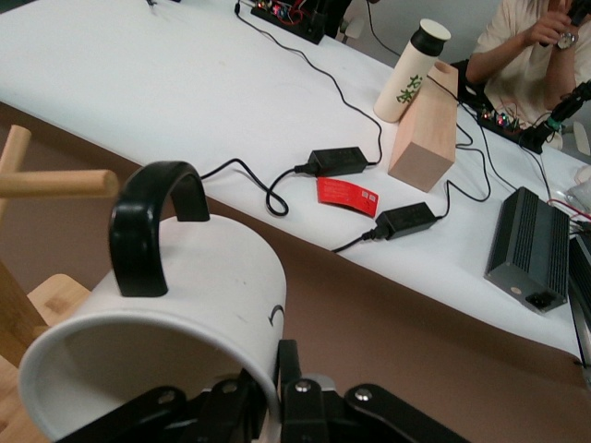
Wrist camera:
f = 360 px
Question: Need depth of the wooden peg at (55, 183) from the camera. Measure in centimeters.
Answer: Close to 12.6 cm.

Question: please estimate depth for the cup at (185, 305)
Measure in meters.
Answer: Looks like 0.119 m.

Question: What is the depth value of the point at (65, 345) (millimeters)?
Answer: Close to 139 mm.

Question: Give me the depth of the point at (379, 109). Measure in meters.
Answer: 0.834 m from the camera.

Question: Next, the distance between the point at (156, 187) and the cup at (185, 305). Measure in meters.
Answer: Around 0.041 m, point to point.

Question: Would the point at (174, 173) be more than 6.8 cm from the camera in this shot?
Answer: yes

